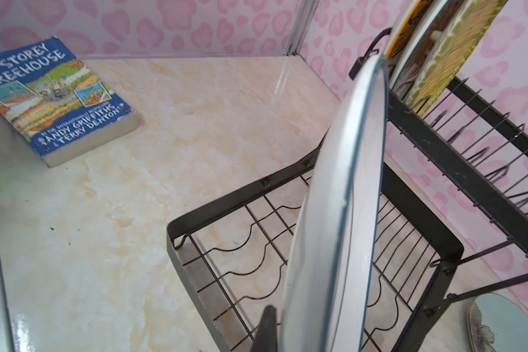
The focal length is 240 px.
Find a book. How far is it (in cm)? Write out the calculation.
Pixel: (67, 112)
Edges: (13, 127), (82, 61)
Apparent span = sqrt((82 - 13)^2 + (127 - 61)^2) = 95 px
Real span ≈ 14.4 cm
Distance = focal length * real span / apparent span = 240 * 14.4 / 95 = 36.4 cm
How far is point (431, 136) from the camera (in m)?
0.219
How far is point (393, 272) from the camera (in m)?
0.428
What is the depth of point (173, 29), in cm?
58.4
